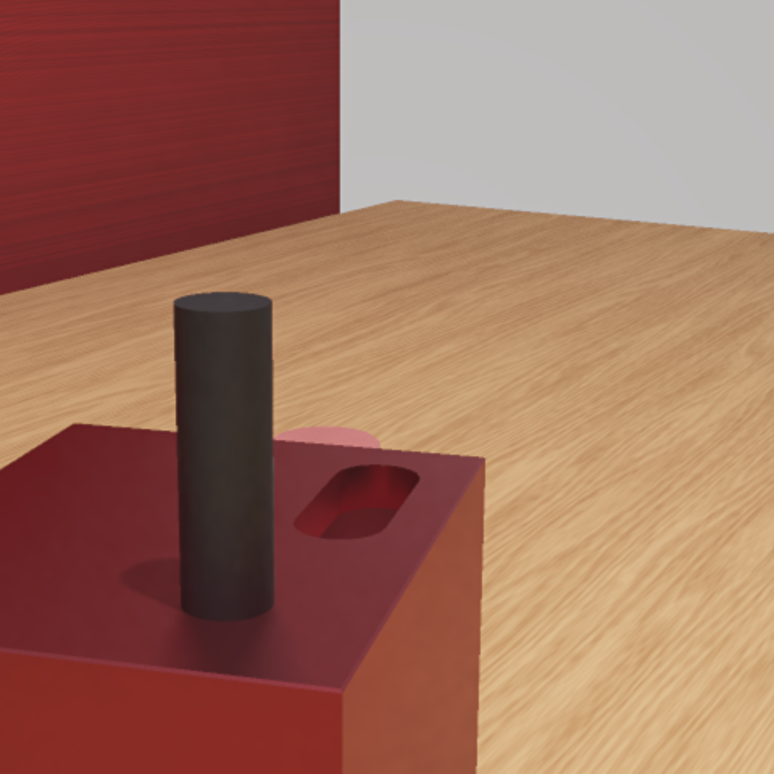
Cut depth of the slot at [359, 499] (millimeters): 10
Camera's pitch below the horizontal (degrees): 15
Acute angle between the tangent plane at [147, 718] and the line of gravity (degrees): 0
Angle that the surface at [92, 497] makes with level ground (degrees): 0
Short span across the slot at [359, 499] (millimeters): 18
